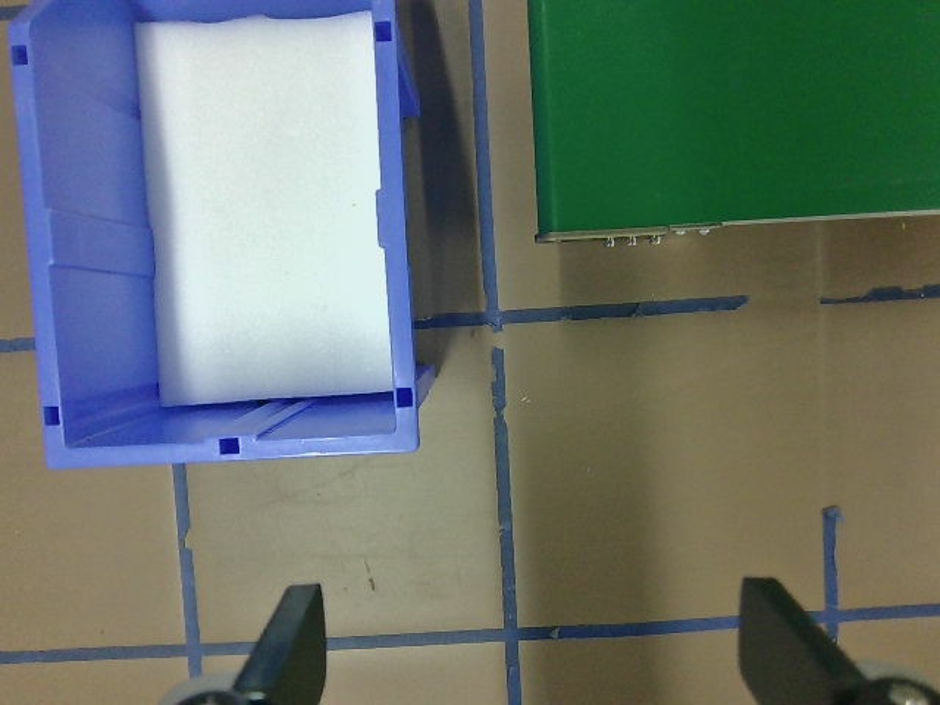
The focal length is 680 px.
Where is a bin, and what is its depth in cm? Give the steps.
Location: (404, 294)
Edges: (29, 238), (405, 215)
Span in the image = √((405 − 29)² + (238 − 215)²) = 377 px
Actual span ≈ 19.9 cm
Distance from the camera = focal length × actual span / span in the image = 680 × 19.9 / 377 = 35.9 cm
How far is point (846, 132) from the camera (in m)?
0.409
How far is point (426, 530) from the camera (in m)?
0.503
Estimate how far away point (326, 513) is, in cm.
50.4
